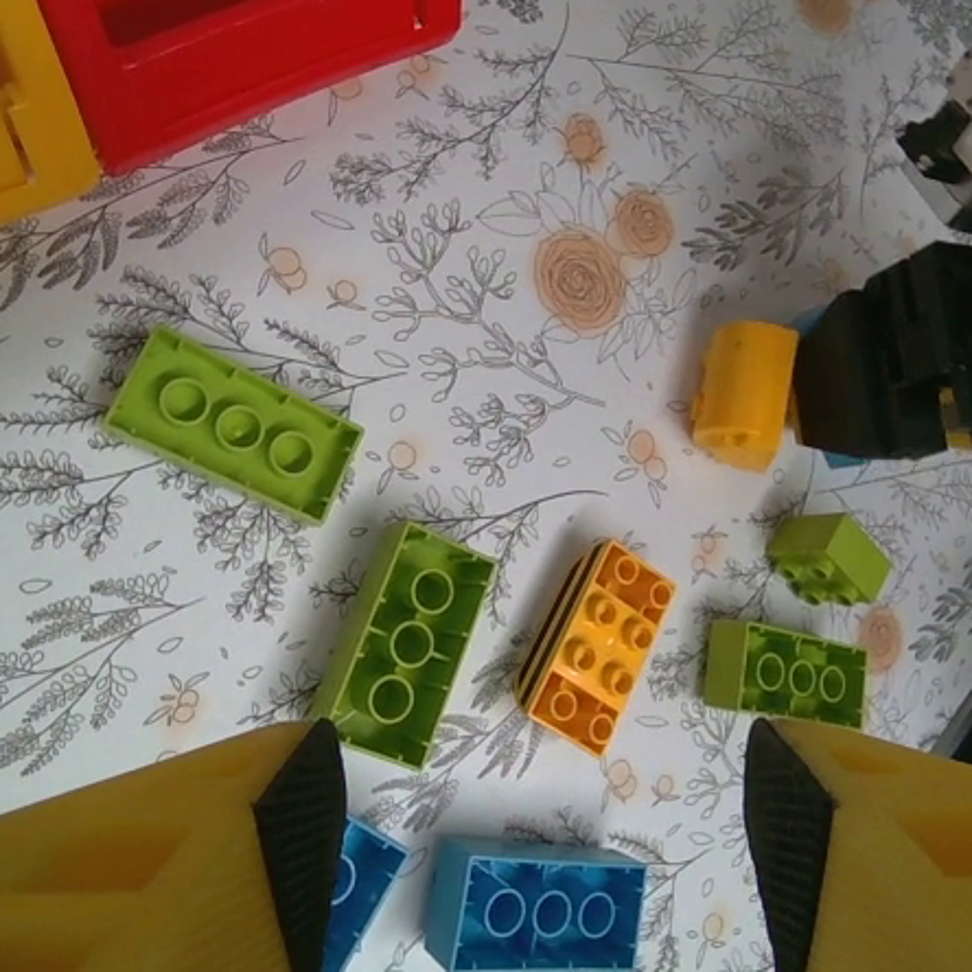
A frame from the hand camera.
Which side of the orange lego at (596, 638), right or left in the camera view, faces away from the lime green lego at (187, 403)?
(A) right
(B) left
A
Suppose the lens faces south horizontally: is the lime green lego at (187, 403) more to the west or east of the image centre?
(A) west
(B) east
B
